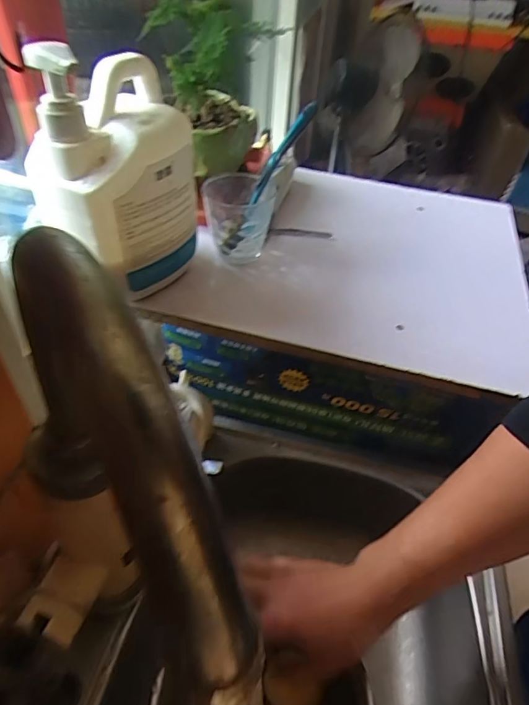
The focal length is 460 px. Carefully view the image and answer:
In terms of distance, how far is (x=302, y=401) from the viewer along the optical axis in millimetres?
570

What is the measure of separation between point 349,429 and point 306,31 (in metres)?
0.977

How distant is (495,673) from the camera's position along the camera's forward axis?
423 mm

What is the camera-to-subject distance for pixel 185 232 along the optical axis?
1.555 ft

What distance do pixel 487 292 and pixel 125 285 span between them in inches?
16.41

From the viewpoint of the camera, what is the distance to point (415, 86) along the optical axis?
1.202 metres

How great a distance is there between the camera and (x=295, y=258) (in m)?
0.555

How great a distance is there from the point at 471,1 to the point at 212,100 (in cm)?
103.2

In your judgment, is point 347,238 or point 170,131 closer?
point 170,131

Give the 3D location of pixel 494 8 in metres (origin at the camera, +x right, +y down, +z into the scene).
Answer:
(0.598, -0.896, 1.205)

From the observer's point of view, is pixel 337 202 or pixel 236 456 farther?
pixel 337 202

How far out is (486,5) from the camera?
1.196 meters

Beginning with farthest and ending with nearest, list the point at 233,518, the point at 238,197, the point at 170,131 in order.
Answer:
1. the point at 233,518
2. the point at 238,197
3. the point at 170,131

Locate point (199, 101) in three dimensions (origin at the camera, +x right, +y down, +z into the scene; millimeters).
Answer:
(-76, -290, 536)

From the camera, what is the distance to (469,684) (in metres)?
0.440

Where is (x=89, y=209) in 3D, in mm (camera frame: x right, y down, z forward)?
(-148, -121, 391)

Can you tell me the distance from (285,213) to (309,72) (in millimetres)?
846

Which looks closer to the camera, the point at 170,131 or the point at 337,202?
the point at 170,131

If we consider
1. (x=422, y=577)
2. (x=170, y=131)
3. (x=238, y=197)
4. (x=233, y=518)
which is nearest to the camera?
(x=422, y=577)

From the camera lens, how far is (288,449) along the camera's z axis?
0.583 meters

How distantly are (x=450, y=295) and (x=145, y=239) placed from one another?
364 millimetres

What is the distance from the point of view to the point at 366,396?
531 millimetres

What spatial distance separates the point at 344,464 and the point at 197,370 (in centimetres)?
21.9
